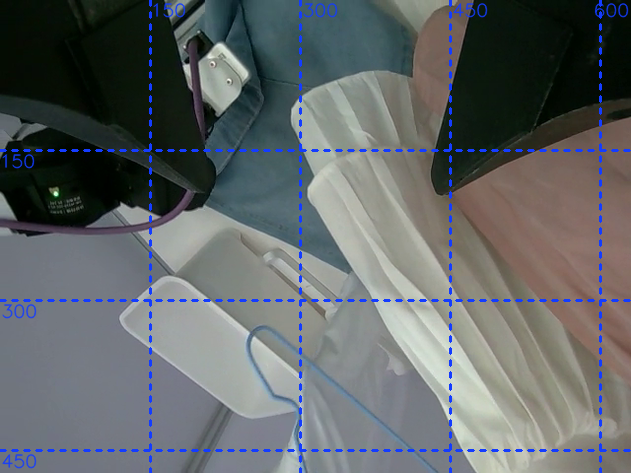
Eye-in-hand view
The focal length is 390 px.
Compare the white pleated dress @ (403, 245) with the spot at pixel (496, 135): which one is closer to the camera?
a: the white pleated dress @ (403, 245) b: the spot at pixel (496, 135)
b: the spot at pixel (496, 135)
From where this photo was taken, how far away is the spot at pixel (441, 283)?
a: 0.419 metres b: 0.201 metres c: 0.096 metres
b: 0.201 metres
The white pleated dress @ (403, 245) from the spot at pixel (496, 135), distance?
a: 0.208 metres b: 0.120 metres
b: 0.120 metres
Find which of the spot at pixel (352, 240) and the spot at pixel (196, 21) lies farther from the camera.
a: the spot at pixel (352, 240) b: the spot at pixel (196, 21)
b: the spot at pixel (196, 21)
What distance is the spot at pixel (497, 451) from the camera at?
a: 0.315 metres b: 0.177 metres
b: 0.177 metres
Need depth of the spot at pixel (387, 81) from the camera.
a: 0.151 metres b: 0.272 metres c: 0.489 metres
b: 0.272 metres
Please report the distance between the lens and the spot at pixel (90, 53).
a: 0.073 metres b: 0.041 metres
a: 0.073 metres
